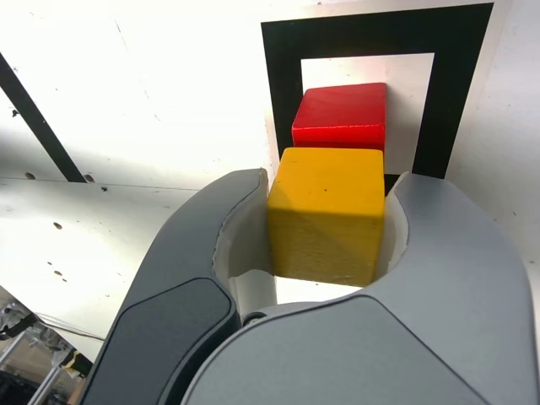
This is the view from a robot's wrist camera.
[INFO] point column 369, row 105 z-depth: 147 millimetres
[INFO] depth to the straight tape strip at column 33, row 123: 241 millimetres
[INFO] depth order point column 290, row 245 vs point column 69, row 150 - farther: Point column 69, row 150
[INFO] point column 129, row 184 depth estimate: 261 millimetres
